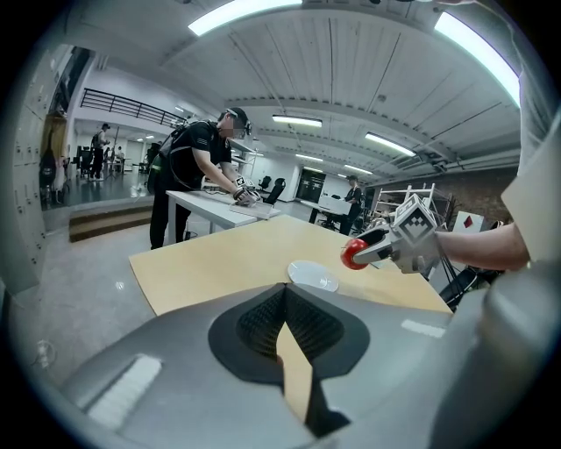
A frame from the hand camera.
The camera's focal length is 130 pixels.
The person at pixel [189, 167] lies at a distance from point [357, 287] of about 1.273 metres.
In the comparison between the person at pixel [189, 167] and point [357, 287], the closer to the camera is point [357, 287].
Measured from the camera, point [267, 174] is 5.457 metres away.
Between point [286, 266] and point [333, 140], the more distant from the lens is point [333, 140].
